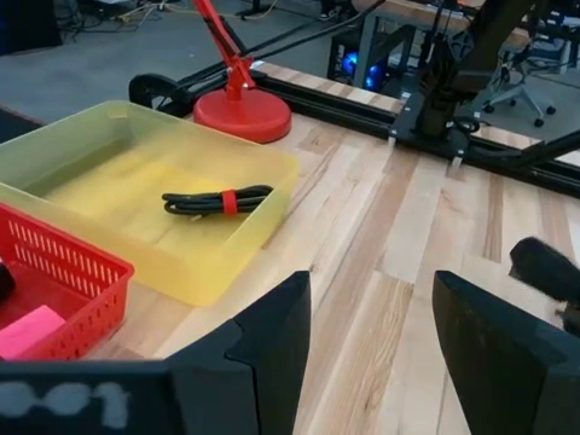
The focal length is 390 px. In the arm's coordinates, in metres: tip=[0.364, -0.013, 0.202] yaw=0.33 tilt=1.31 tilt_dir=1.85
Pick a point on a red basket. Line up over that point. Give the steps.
Red basket: pixel (73, 290)
Going straight down, the gripper lands: below the image
Gap right in the image ≈ -0.200 m
Gap up in the image ≈ 0.153 m
Image right, in the arm's axes = (cos(yaw), sin(yaw)) = (cos(0.33), sin(0.33)) = (0.946, 0.324)
Image up, in the arm's axes = (-sin(yaw), cos(yaw)) = (-0.324, 0.946)
Move = gap right × image right + gap up × image up = -0.200 × (0.946, 0.324) + 0.153 × (-0.324, 0.946) = (-0.239, 0.080) m
Goal = tip + move = (0.364, -0.013) + (-0.239, 0.080) = (0.125, 0.067) m
Length of the move = √((-0.239)² + 0.080²) = 0.252 m
Lined up before moving (within 0.02 m)? 0.252 ≥ 0.02, so no
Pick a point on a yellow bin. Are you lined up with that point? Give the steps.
Yellow bin: pixel (23, 158)
Going straight down, the gripper lands: below the image
Gap right in the image ≈ -0.300 m
Gap up in the image ≈ 0.269 m
Image right, in the arm's axes = (cos(yaw), sin(yaw)) = (cos(0.33), sin(0.33)) = (0.946, 0.324)
Image up, in the arm's axes = (-sin(yaw), cos(yaw)) = (-0.324, 0.946)
Move = gap right × image right + gap up × image up = -0.300 × (0.946, 0.324) + 0.269 × (-0.324, 0.946) = (-0.371, 0.157) m
Goal = tip + move = (0.364, -0.013) + (-0.371, 0.157) = (-0.007, 0.144) m
Length of the move = √((-0.371)² + 0.157²) = 0.403 m
Lined up (within 0.02 m)? 0.403 ≥ 0.02, so no
